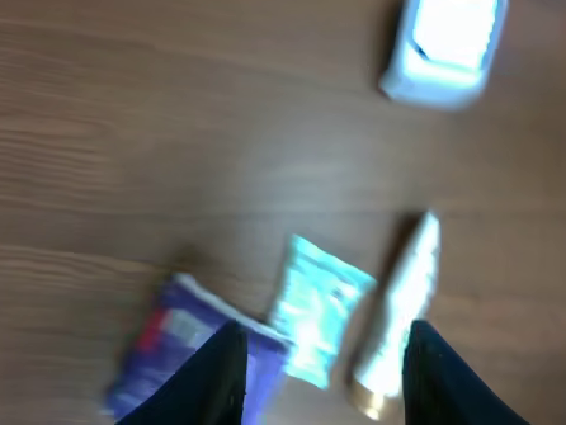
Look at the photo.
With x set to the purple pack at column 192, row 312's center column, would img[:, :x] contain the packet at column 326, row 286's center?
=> No
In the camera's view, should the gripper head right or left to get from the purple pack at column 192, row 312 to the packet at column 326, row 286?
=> Right
